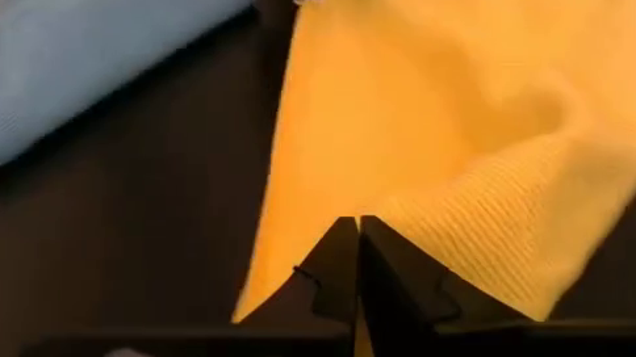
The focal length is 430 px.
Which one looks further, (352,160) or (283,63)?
(283,63)

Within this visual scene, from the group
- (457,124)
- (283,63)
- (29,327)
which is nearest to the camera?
(29,327)

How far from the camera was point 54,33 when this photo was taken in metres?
0.23

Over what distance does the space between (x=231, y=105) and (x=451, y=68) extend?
0.11 m

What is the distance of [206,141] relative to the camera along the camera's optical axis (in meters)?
0.21

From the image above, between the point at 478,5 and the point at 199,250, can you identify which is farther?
the point at 478,5

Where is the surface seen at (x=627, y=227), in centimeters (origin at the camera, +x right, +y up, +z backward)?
(12.0, -1.9, -16.6)

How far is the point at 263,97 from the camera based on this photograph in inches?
8.91

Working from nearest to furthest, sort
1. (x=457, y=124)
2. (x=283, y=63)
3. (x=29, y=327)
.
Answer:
(x=29, y=327) → (x=457, y=124) → (x=283, y=63)

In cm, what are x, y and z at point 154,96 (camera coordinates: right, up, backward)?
(-9.1, 4.6, -23.5)

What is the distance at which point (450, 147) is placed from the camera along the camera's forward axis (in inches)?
7.51

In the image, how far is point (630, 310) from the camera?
0.487 ft

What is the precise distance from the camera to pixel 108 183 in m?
0.20

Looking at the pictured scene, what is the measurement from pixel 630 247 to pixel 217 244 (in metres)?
0.16

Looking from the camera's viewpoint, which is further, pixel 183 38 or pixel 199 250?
pixel 183 38

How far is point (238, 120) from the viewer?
0.22 meters

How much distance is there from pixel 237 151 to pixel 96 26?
4.81 inches

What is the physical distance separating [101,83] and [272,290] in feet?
0.50

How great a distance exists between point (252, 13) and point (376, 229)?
0.721ft

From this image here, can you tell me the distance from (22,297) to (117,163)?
70 mm

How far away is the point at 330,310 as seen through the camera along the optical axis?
0.202ft

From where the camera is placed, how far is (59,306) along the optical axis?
0.17 meters

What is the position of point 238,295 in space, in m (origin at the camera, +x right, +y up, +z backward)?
(-0.031, -0.045, -0.165)
